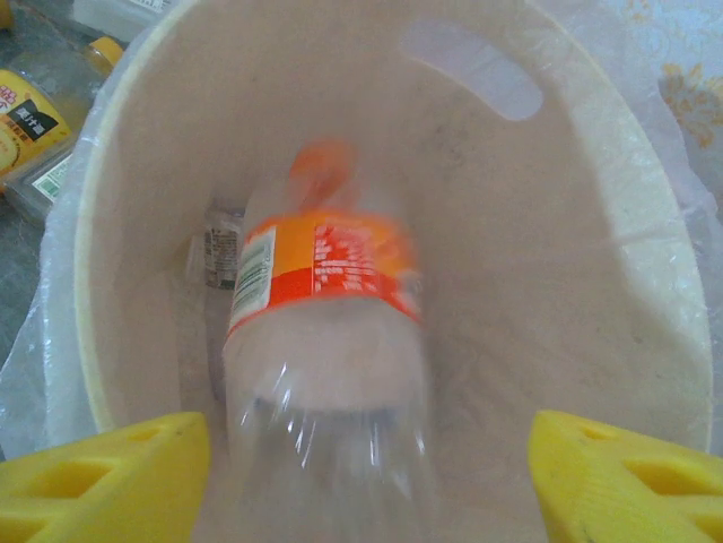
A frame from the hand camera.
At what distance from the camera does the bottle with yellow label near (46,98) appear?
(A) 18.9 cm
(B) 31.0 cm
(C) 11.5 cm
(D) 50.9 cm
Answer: B
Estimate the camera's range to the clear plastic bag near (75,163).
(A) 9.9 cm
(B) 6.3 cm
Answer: A
